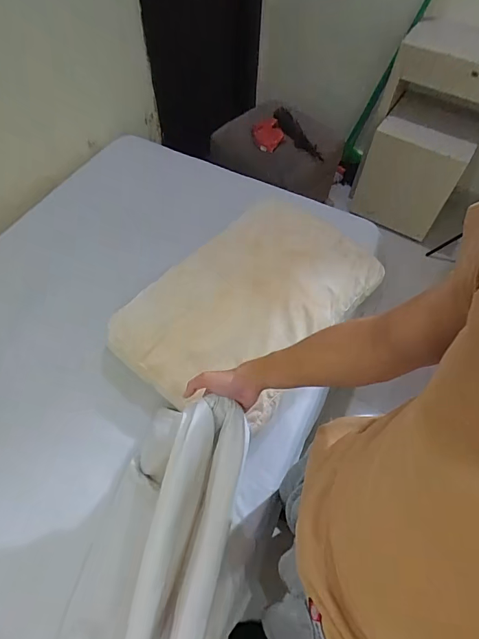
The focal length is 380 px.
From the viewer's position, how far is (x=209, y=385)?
0.642 m

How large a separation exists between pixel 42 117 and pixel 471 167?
174.9 centimetres

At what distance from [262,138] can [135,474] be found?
161.2 cm

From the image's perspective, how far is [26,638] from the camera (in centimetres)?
65.8

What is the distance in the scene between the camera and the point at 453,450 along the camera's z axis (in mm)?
216

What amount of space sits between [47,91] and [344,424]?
1.434 metres

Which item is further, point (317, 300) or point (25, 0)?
point (25, 0)

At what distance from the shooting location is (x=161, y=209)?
1.513 m

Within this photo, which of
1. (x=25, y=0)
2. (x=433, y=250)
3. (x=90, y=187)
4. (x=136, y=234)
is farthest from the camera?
(x=433, y=250)

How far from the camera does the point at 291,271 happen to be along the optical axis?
0.895 metres

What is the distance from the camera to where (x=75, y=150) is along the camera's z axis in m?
1.526

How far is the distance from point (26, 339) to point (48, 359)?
8.4 cm

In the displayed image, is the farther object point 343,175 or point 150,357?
point 343,175

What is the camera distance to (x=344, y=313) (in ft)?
3.077

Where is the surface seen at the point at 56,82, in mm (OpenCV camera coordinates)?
(-601, -777, 1283)

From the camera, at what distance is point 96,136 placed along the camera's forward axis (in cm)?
149.0

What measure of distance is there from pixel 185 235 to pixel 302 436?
104.0 cm

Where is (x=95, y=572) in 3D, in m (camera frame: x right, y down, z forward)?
(-0.263, 0.463, 0.703)

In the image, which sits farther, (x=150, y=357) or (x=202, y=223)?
(x=202, y=223)

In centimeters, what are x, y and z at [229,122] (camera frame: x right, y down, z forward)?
(-5.6, -108.7, 213.1)

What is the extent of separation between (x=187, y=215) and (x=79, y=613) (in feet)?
4.159

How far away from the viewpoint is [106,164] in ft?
4.588

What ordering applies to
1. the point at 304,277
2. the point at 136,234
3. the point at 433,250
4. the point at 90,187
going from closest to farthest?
the point at 304,277, the point at 90,187, the point at 136,234, the point at 433,250
